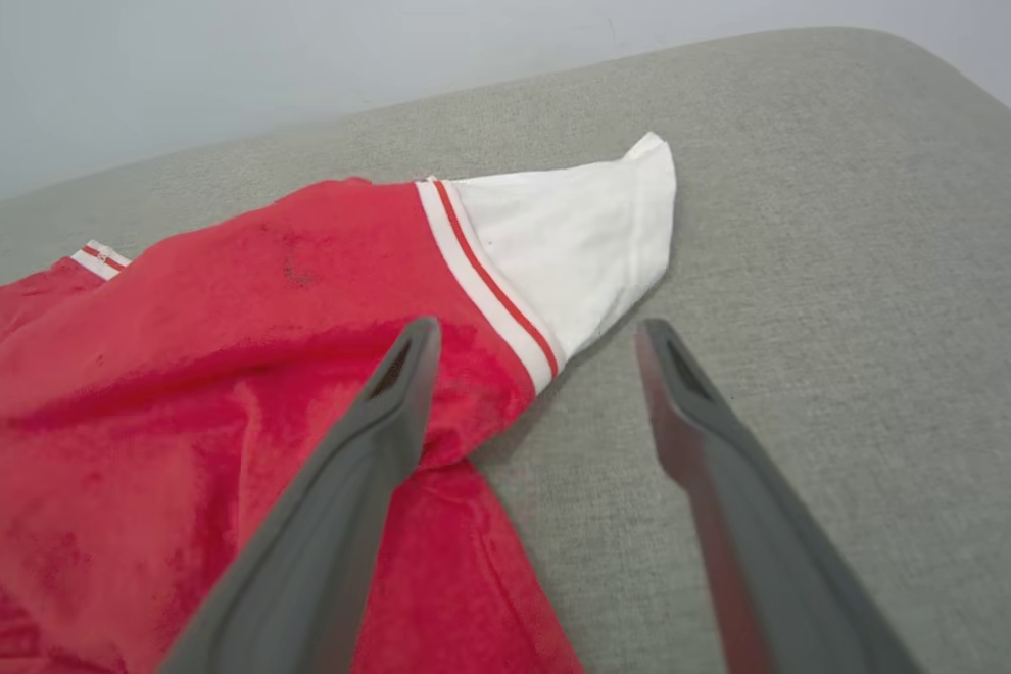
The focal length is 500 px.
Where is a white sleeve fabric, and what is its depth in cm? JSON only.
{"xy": [569, 224], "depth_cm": 21.2}
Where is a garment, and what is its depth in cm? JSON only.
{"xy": [114, 399], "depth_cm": 18.6}
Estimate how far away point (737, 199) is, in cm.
24.1
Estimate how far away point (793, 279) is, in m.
0.205
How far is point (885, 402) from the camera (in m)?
0.168
